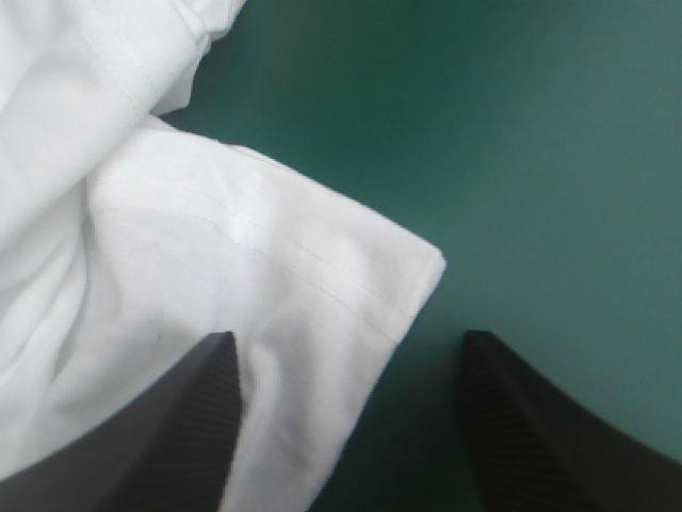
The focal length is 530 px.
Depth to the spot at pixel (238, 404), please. I'd estimate 11.9 centimetres.
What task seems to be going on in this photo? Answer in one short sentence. The gripper seems to be about to grasp a piece of white cloth, perhaps to fold or straighten it.
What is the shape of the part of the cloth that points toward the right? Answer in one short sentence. It comes to a roughly square corner with fairly straight edges.
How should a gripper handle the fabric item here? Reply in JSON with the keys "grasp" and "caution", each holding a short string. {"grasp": "Pinch the fabric gently near its stitched edge and lift slowly", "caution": "Avoid pressing hard into the surface underneath or bunching up the layers"}
